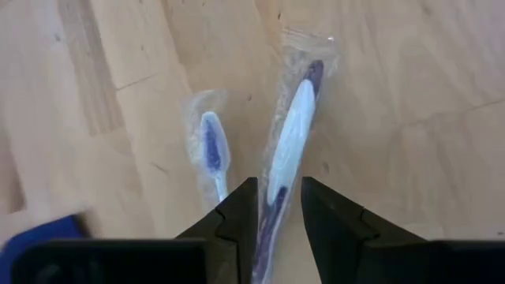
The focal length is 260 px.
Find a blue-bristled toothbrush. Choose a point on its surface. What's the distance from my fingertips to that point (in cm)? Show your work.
Where the fingertips would meet: at (278, 186), depth ≈ 10.9 cm
Blue-bristled toothbrush: at (288, 154), depth ≈ 11.7 cm
Forward = object depth - fingertip depth = 11.7 - 10.9 = 0.8 cm
Right of the fingertips ≈ 0.5 cm
Down from the fingertips ≈ -1.3 cm
Distance = √(forward² + right² + down²) = √(0.8² + 0.5² + (-1.3)²) = 1.6 cm
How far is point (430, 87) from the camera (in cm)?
10.7
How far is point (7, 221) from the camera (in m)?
0.173
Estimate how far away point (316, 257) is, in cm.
8.7
